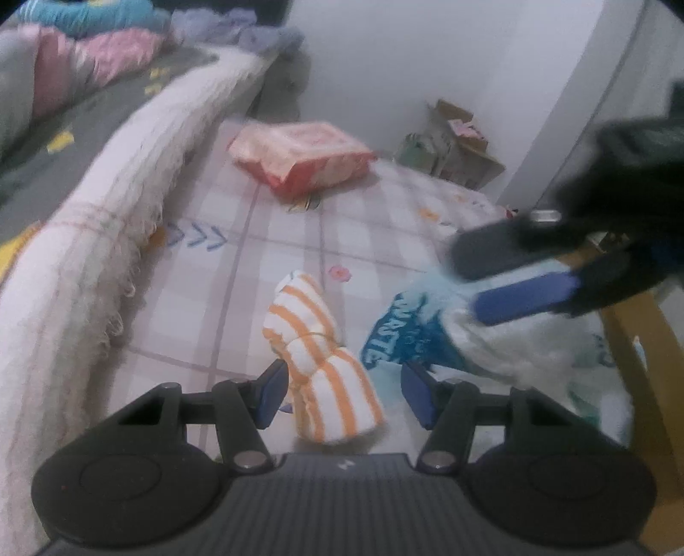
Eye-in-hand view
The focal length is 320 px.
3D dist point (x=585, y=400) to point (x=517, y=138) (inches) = 66
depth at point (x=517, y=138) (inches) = 54
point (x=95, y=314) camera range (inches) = 6
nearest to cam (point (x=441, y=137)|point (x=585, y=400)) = point (x=585, y=400)
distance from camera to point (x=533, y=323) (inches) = 7
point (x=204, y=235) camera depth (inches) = 11
